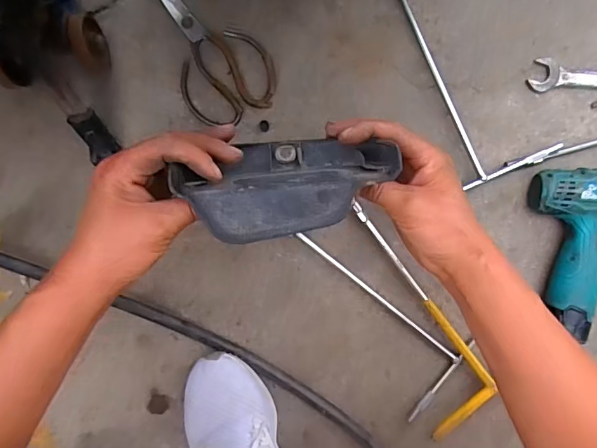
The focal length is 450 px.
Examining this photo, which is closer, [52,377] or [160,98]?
[52,377]

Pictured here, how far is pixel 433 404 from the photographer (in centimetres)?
53.2

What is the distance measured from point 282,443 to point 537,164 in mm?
446

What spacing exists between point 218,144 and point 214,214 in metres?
0.050

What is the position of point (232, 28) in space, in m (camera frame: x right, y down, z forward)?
(-0.078, -0.231, 0.539)

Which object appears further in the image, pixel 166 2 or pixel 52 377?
pixel 166 2

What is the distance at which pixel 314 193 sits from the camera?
1.046ft

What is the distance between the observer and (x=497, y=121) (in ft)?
1.707

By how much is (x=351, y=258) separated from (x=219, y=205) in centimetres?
25.6

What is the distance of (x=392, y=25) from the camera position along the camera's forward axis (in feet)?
1.731

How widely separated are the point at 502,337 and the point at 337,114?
1.050ft

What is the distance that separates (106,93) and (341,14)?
29.7 cm

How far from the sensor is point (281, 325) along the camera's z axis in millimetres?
550

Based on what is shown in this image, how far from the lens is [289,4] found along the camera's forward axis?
0.533m

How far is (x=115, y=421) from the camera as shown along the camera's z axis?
1.827ft

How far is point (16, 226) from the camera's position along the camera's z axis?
0.564 m

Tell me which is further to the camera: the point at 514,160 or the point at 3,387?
the point at 514,160

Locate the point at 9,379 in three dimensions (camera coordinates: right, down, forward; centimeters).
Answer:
(-17.3, 9.3, 27.7)

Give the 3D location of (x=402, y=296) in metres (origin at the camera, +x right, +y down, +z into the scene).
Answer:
(0.123, 0.086, 0.529)

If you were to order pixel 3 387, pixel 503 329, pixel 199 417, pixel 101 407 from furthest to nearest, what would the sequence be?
pixel 101 407
pixel 199 417
pixel 503 329
pixel 3 387

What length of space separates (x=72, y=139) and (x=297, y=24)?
0.309 meters

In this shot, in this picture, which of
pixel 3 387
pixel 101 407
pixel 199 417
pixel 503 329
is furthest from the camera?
pixel 101 407

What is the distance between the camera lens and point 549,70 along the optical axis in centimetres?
50.6
